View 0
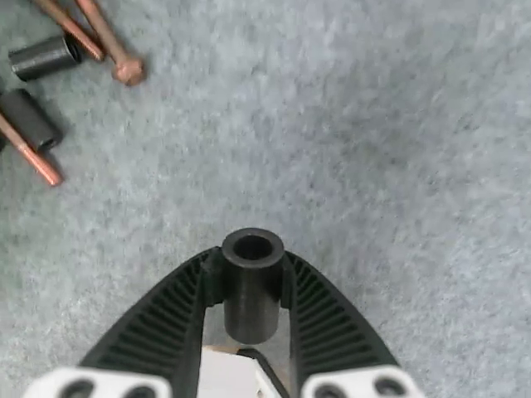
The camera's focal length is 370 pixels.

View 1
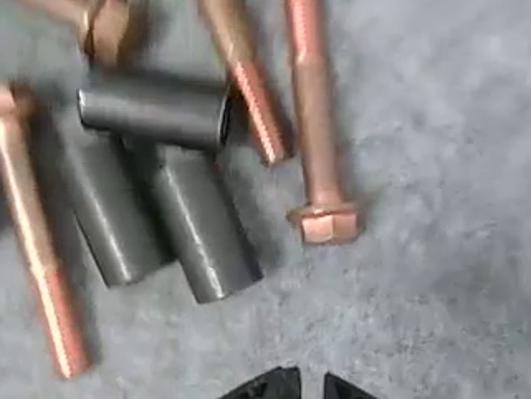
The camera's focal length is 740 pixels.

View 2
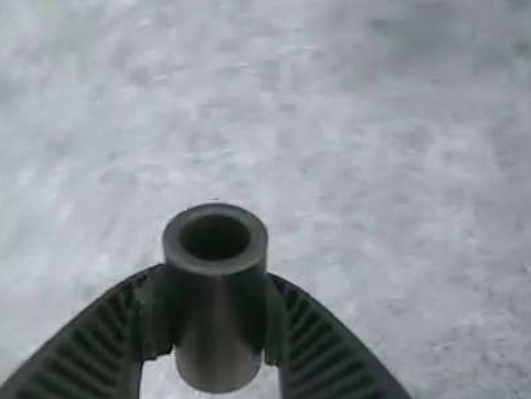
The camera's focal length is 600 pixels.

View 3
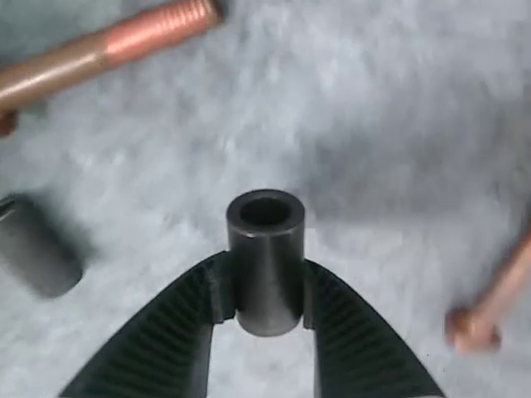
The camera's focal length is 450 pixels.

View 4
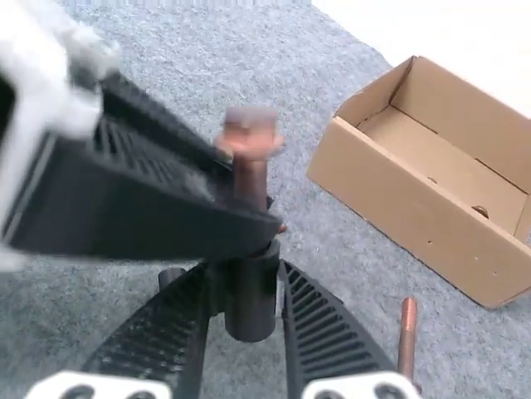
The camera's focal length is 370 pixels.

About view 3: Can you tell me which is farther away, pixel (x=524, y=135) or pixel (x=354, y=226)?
Pixel (x=354, y=226).

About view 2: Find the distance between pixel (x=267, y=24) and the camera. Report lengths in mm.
Approx. 219 millimetres.

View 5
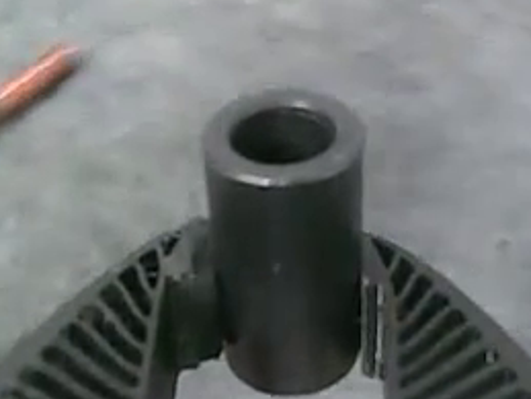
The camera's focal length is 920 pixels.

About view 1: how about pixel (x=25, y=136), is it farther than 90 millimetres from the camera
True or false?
True.

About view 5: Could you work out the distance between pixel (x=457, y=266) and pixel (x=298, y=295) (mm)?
Approx. 143 millimetres.

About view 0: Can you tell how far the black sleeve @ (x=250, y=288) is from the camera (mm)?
Approx. 119 millimetres.

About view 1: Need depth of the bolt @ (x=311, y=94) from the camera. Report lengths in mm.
Approx. 194 millimetres.

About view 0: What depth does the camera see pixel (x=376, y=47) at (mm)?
Approx. 247 millimetres.

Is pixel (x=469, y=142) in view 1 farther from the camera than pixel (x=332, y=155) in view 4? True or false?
False.

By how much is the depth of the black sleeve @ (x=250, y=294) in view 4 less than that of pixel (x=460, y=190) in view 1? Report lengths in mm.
78 millimetres.

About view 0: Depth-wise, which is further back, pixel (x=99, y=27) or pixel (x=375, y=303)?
Pixel (x=375, y=303).

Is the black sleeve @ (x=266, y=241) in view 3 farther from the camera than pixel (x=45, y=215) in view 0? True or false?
False.

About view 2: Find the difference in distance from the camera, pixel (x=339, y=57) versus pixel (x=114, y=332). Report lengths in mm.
Approx. 113 millimetres.

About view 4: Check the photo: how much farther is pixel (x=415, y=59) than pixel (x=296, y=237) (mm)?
Approx. 112 millimetres.

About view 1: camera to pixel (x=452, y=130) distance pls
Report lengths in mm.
Approx. 201 millimetres.

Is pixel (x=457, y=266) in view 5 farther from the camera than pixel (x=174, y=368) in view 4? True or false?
True.

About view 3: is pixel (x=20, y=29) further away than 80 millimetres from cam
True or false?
True.

